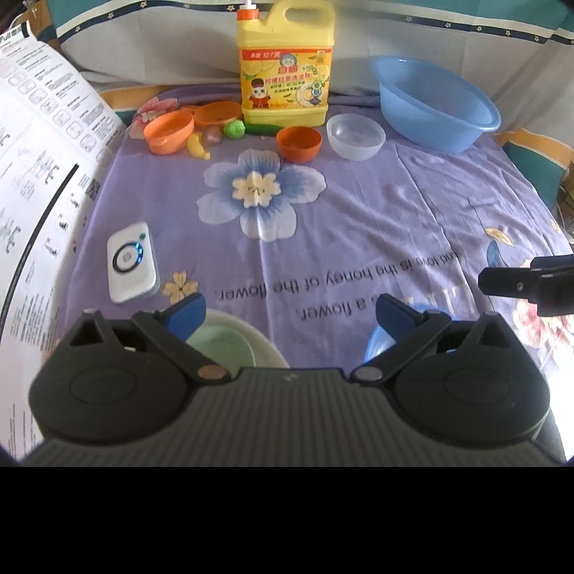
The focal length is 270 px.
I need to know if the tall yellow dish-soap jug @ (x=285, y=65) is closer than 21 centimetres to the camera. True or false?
false
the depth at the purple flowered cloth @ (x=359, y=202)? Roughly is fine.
34 centimetres
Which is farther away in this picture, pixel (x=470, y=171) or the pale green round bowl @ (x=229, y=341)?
pixel (x=470, y=171)
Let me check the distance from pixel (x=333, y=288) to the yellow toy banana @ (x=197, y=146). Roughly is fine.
29 centimetres
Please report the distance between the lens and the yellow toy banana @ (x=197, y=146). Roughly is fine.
38 centimetres
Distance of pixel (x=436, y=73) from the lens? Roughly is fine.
46 centimetres
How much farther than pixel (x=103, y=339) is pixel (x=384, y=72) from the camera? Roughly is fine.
38 centimetres
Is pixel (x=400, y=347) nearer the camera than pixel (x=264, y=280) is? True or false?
true
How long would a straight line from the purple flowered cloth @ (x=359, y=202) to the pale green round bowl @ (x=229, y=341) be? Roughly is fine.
23 centimetres
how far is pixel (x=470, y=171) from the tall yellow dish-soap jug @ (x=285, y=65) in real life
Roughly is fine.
36 centimetres
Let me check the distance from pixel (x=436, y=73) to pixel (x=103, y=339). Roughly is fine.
68 centimetres
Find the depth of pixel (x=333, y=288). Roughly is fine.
26 centimetres
